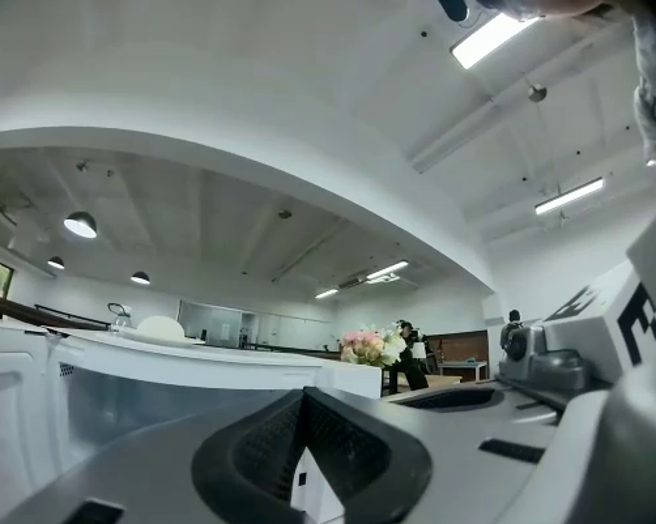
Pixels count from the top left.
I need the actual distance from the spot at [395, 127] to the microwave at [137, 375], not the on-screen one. 10.0 feet.
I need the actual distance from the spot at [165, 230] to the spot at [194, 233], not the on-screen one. 2.3 feet.
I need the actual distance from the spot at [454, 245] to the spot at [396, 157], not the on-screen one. 4.9 feet.
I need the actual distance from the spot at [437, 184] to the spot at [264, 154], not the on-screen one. 9.0 feet.
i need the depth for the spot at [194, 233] 12.5 feet.
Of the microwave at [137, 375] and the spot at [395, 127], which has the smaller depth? The microwave at [137, 375].
